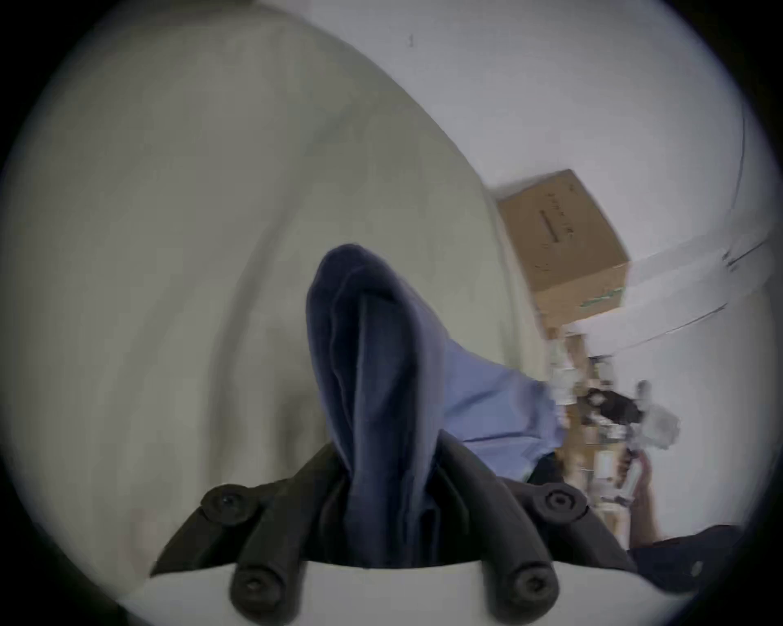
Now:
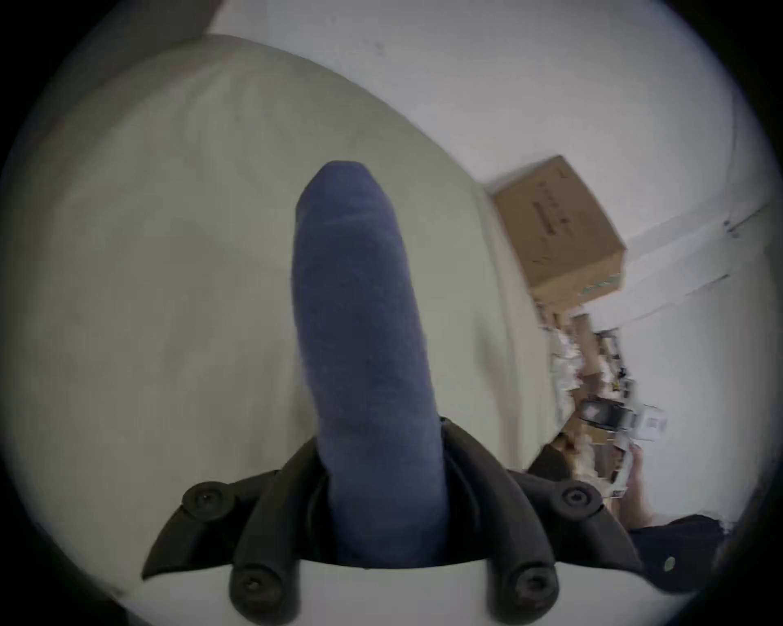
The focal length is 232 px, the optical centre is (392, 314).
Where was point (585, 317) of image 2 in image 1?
[581, 337]
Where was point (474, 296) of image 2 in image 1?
[475, 270]
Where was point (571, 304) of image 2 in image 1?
[570, 318]
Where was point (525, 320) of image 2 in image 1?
[526, 319]
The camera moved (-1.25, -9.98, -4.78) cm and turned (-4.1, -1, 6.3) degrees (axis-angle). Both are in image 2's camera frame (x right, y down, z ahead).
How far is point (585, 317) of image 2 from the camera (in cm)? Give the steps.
Match in image 1: (581, 337)
Lens distortion: too large to triangulate
Depth ≈ 151.8 cm
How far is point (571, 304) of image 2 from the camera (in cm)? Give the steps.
Match in image 1: (570, 318)
Lens distortion: too large to triangulate
Depth ≈ 105.9 cm
